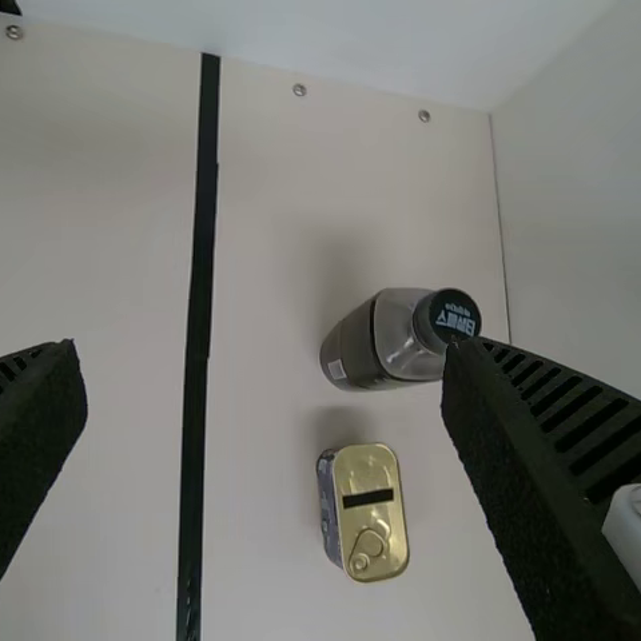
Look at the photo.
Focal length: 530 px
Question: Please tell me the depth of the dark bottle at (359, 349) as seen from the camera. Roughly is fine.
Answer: Roughly 15 inches.

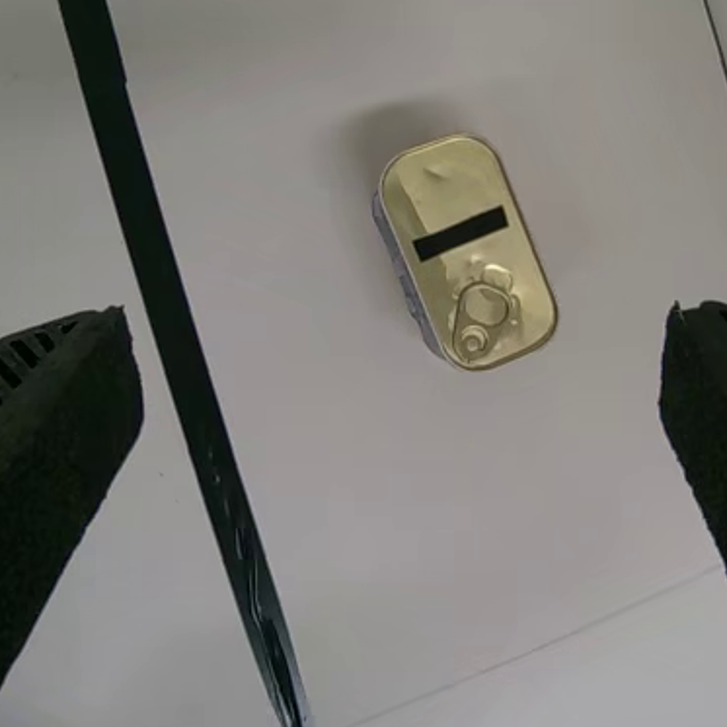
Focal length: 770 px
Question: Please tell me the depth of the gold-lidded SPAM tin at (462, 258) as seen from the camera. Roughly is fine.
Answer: Roughly 13 inches.

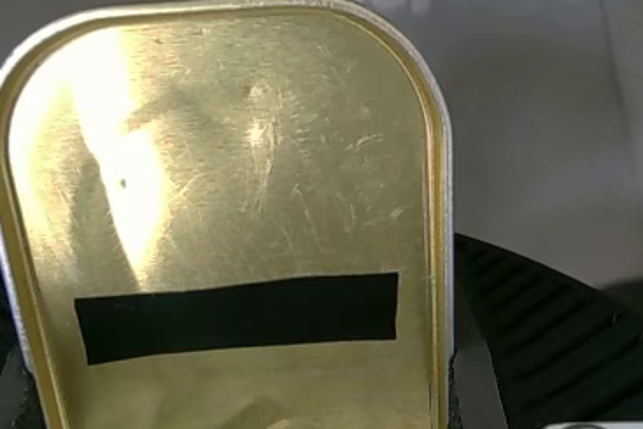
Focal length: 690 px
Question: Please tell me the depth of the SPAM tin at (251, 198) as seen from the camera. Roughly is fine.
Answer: Roughly 3 inches.

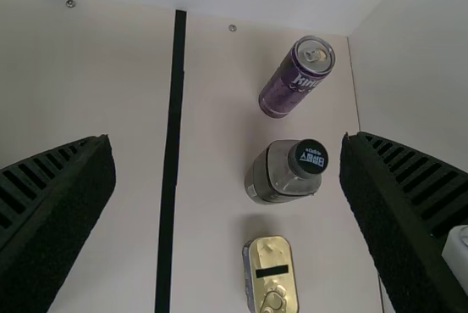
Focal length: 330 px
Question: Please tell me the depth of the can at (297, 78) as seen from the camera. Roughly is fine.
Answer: Roughly 17 inches.

